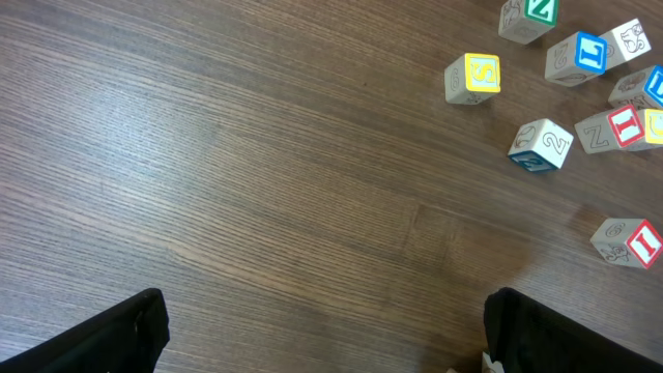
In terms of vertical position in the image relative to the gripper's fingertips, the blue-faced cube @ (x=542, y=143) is further up.
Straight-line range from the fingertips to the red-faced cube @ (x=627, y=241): 29.3 cm.
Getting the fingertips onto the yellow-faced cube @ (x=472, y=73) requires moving 10.5 cm to the right, 3.9 cm up and 19.4 cm forward.
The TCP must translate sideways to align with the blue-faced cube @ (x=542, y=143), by 16.3 cm to the right.
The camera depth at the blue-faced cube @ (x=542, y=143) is 26.0 cm.
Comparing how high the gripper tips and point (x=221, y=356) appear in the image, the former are higher.
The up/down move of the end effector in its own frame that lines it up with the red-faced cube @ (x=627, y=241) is 8.5 cm down.
